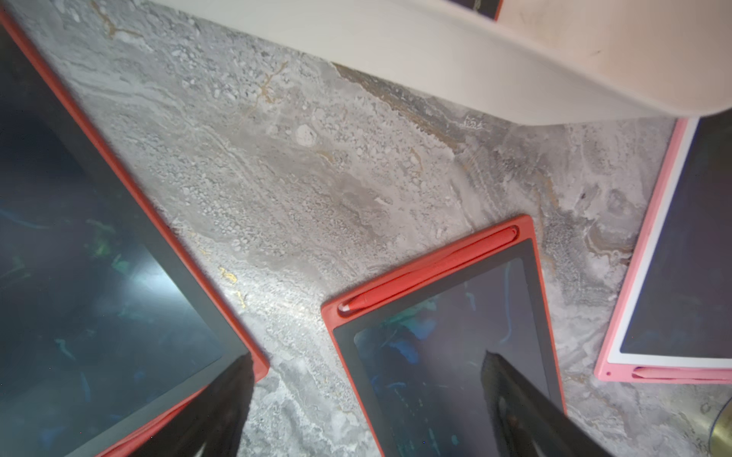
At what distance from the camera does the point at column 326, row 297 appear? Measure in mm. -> ~154 mm
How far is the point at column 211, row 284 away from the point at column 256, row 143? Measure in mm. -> ~76 mm
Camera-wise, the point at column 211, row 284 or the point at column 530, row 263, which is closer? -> The point at column 211, row 284
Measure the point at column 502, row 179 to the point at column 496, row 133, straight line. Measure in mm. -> ~27 mm
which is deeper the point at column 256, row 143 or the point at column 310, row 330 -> The point at column 310, row 330
